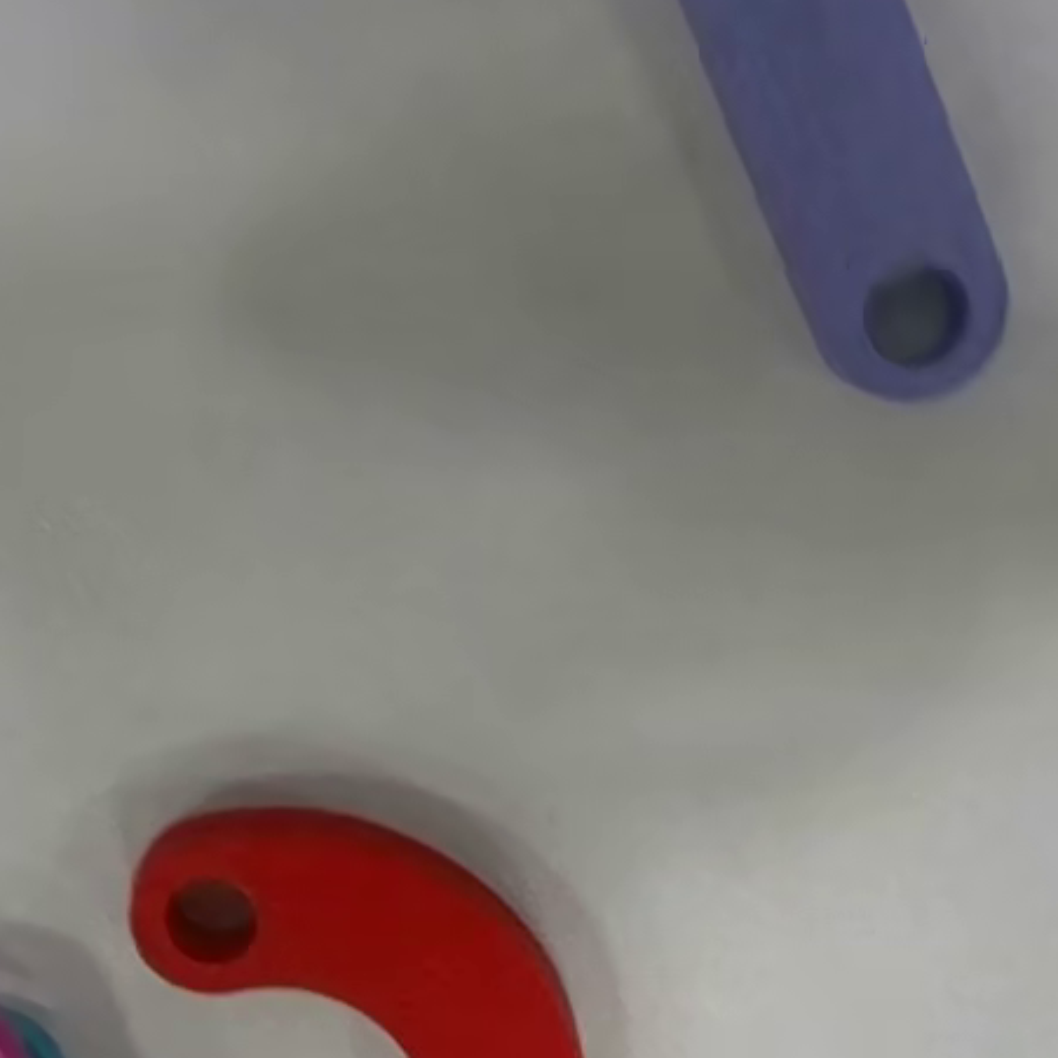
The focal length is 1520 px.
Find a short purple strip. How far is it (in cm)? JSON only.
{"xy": [805, 76], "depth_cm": 13.8}
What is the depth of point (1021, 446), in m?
0.152
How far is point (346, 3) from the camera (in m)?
0.144
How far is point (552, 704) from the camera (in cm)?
16.1
